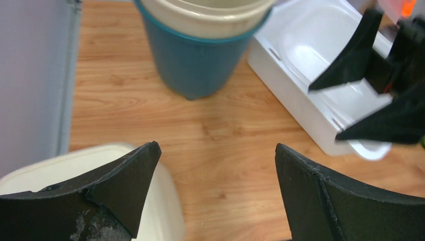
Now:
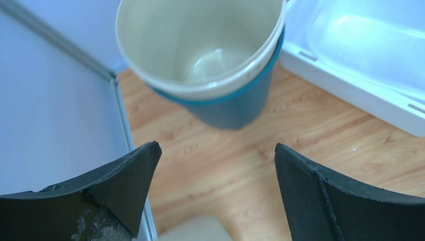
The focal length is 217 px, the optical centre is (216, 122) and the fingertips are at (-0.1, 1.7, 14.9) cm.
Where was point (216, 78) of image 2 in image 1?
[200, 8]
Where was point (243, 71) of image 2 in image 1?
[229, 17]
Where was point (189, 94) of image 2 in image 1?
[165, 12]
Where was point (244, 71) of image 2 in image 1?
[230, 18]
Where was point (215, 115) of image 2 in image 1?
[179, 64]
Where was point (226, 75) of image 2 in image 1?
[211, 10]
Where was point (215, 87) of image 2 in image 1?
[198, 17]
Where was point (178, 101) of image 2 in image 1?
[149, 20]
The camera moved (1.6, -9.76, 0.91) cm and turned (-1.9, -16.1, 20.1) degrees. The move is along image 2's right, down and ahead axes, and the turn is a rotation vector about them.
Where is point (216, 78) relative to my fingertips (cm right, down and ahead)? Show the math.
In image 1: (200, 8)
Lens distortion: small
Corrected for the turn = (200, 8) rotated by (1.9, 16.1, -20.1) degrees = (220, 2)
Disparity in y = 2 − 78 = -76 px
Pixels from centre = 2 − 122 = -120 px
Depth = (focal length × move down − pixels from centre × move ahead) ÷ disparity = (217 × (-9.76) − (-120) × 0.91) ÷ (-76) = (-2117.92 − (-109.2)) ÷ (-76) = -2008.72 ÷ (-76) = 26.4 cm
Right of the camera = (x − centre x) × depth ÷ focal length = (216 − 216) × 26.4 ÷ 217 = 0.0 cm
Down from the camera = (y − centre y) × depth ÷ focal length = (78 − 122) × 26.4 ÷ 217 = -5.4 cm
From the fingertips = (right, down, depth) − fingertips = (0.0, -5.4, 26.4) − (-0.1, 1.7, 14.9) = (0.1, -7.1, 11.5) cm
If I closed now, would that point be between the fingertips? no
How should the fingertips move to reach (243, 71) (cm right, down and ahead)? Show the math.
In image 1: (229, 17)
Lens distortion: small
Corrected for the turn = (229, 17) rotated by (1.9, 16.1, -20.1) degrees = (251, -4)
Disparity in y = -4 − 71 = -75 px
Pixels from centre = -4 − 122 = -126 px
Depth = (focal length × move down − pixels from centre × move ahead) ÷ disparity = (217 × (-9.76) − (-126) × 0.91) ÷ (-75) = (-2117.92 − (-114.66)) ÷ (-75) = -2003.26 ÷ (-75) = 26.7 cm
Right of the camera = (x − centre x) × depth ÷ focal length = (243 − 216) × 26.7 ÷ 217 = 3.3 cm
Down from the camera = (y − centre y) × depth ÷ focal length = (71 − 122) × 26.7 ÷ 217 = -6.3 cm
From the fingertips = (right, down, depth) − fingertips = (3.3, -6.3, 26.7) − (-0.1, 1.7, 14.9) = (3.4, -8.0, 11.8) cm
If I closed now, would that point be between the fingertips? no
